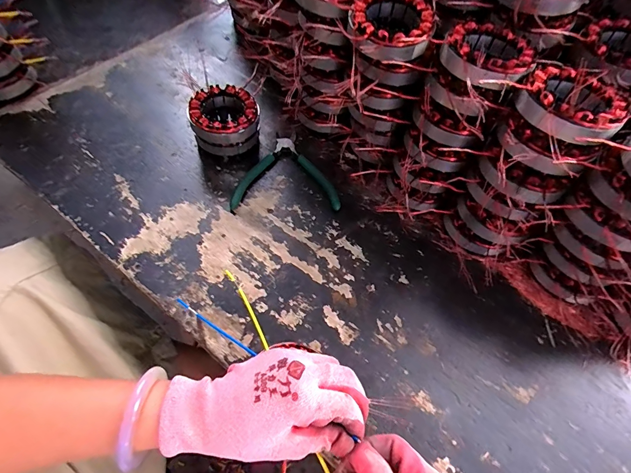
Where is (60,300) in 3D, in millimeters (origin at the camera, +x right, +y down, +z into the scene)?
(-296, 74, 395)

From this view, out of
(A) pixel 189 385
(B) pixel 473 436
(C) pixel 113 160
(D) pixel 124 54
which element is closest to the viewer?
(A) pixel 189 385

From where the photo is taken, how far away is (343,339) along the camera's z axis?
354mm

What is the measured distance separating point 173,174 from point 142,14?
1.502 ft

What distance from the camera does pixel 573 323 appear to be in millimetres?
380

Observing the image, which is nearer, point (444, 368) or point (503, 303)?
point (444, 368)

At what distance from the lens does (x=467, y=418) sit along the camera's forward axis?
326mm

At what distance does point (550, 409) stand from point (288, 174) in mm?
396

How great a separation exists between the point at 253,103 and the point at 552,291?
0.42 meters

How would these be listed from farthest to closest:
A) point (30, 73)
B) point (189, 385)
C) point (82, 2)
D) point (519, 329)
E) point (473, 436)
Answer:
point (82, 2) > point (30, 73) > point (519, 329) > point (473, 436) > point (189, 385)

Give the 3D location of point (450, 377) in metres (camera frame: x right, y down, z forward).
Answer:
(0.137, 0.143, 0.345)

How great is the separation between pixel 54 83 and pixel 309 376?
1.881 ft

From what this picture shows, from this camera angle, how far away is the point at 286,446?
9.70 inches

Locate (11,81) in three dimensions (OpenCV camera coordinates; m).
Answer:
(-0.429, -0.219, 0.480)

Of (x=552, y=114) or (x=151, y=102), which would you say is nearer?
(x=552, y=114)

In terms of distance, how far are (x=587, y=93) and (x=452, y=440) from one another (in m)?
0.34

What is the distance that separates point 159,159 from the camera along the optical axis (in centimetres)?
45.6

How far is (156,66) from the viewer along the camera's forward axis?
21.80 inches

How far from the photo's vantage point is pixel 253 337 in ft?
1.14

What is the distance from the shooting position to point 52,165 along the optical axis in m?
0.44

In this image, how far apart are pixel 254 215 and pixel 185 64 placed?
32.2cm

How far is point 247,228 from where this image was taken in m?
0.42

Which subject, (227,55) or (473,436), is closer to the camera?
(473,436)
